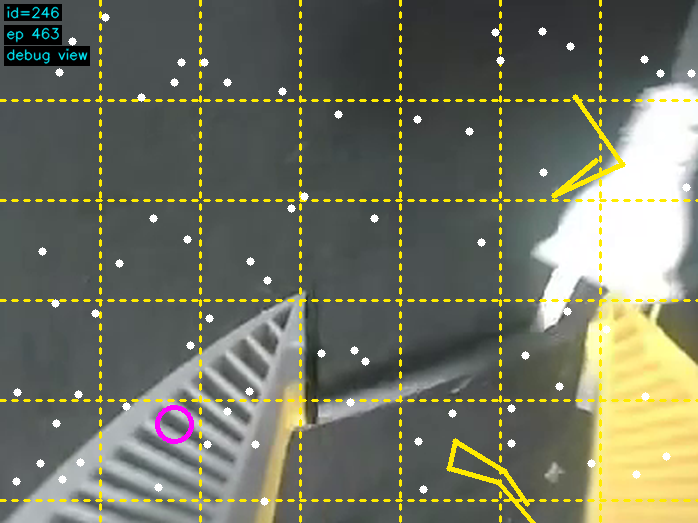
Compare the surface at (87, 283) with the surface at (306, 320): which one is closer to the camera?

the surface at (306, 320)

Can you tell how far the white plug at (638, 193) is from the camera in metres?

0.158 m

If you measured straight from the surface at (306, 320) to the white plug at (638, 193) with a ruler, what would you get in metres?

0.078 m

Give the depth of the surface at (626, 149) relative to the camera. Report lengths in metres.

0.156 m

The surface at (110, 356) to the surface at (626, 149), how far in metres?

0.119 m

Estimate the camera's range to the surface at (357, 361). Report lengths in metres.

0.176 m

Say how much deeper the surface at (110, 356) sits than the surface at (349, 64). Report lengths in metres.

0.025 m

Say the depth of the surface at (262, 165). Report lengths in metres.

0.167 m

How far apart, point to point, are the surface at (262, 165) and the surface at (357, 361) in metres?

0.047 m

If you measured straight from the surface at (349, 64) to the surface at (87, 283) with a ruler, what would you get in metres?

0.075 m

